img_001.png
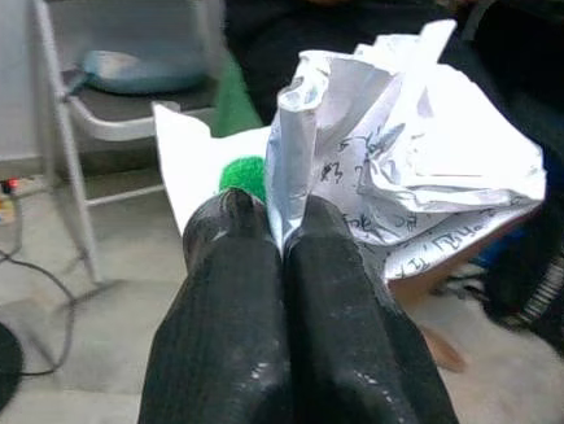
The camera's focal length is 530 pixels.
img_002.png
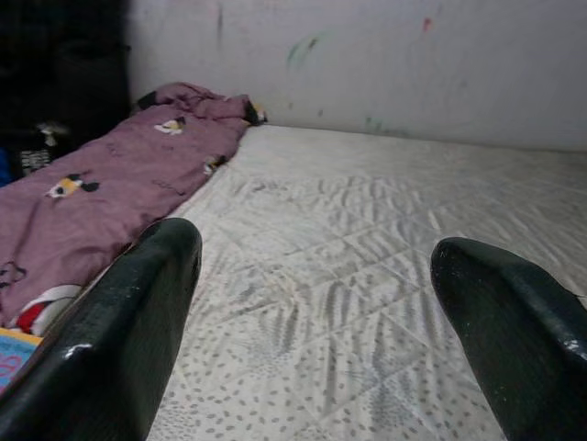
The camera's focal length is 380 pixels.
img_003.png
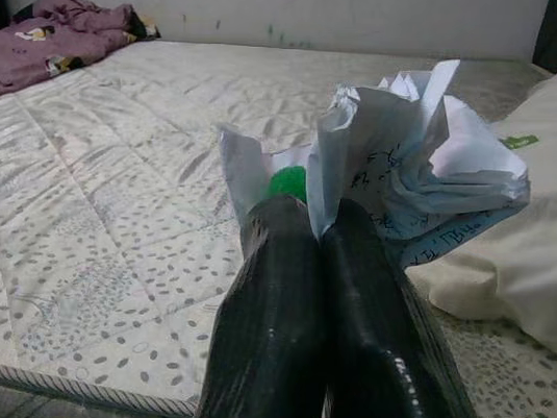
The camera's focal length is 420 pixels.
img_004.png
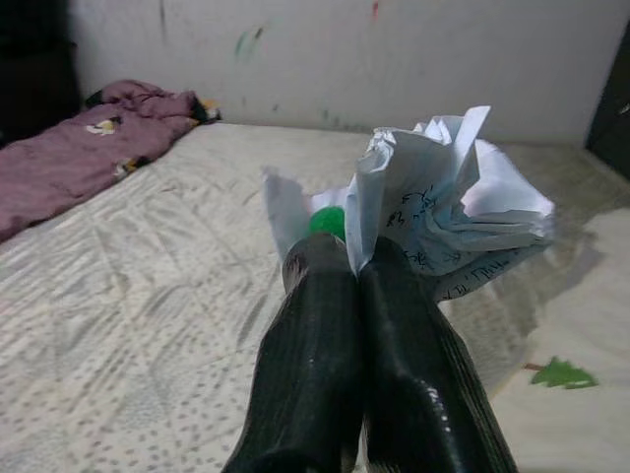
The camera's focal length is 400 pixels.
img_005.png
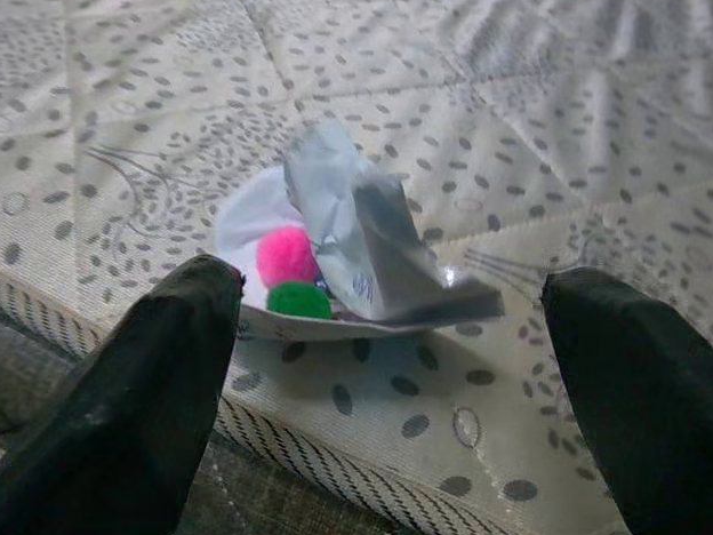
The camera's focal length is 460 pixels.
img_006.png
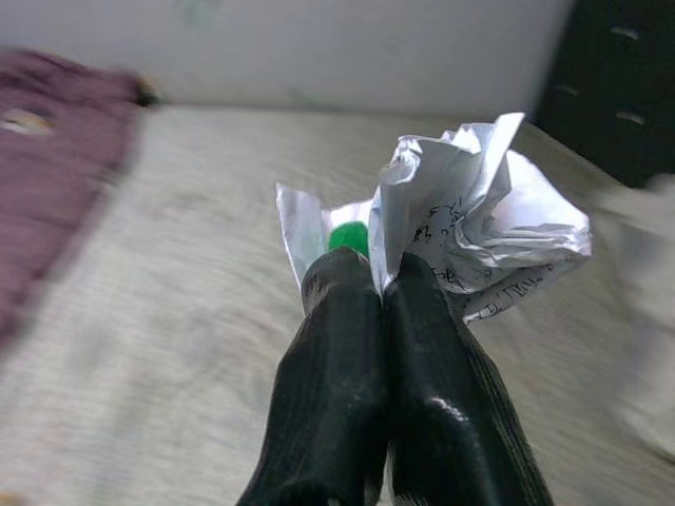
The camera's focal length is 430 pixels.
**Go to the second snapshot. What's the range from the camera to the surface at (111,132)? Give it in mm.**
1147 mm

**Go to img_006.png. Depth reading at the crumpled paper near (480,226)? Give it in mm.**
103 mm

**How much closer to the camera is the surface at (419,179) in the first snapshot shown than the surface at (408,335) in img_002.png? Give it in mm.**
407 mm

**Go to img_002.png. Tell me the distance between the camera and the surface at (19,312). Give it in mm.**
493 mm

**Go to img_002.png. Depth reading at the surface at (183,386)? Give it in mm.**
435 mm

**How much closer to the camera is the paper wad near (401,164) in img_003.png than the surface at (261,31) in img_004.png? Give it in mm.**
1200 mm

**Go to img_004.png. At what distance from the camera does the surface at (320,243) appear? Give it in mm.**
85 mm

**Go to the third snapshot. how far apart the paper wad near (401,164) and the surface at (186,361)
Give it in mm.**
246 mm

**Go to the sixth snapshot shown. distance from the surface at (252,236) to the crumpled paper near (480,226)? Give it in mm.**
705 mm

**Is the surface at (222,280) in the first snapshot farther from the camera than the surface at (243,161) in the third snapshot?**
no

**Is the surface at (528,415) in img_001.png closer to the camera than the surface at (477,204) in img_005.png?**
no

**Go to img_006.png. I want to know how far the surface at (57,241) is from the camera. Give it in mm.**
700 mm

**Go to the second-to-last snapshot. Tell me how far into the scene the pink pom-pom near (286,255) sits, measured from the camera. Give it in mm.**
150 mm

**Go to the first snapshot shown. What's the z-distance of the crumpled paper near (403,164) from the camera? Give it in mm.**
111 mm

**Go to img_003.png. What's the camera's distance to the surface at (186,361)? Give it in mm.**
299 mm

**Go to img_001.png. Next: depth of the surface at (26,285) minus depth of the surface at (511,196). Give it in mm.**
926 mm

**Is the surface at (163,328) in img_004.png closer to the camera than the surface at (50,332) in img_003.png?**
no

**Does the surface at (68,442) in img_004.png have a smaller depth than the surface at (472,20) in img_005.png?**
no

